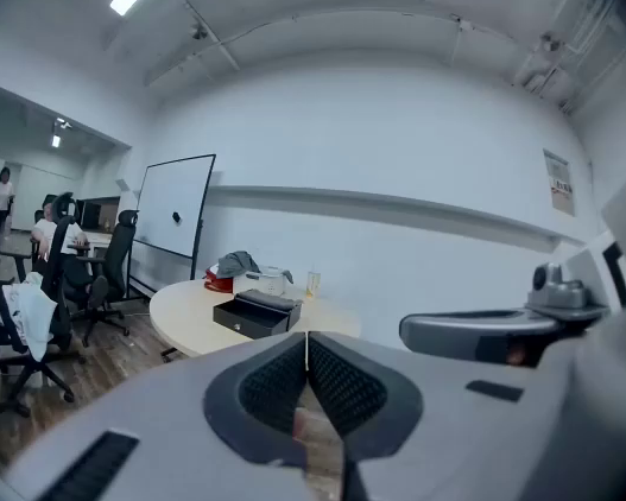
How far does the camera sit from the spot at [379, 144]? 1096 mm
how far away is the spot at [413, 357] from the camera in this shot 68 mm
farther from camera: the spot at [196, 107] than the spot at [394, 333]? yes
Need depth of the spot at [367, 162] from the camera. 1113 mm
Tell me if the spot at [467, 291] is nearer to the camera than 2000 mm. yes
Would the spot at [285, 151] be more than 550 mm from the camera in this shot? yes
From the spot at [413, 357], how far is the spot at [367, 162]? 1273 mm
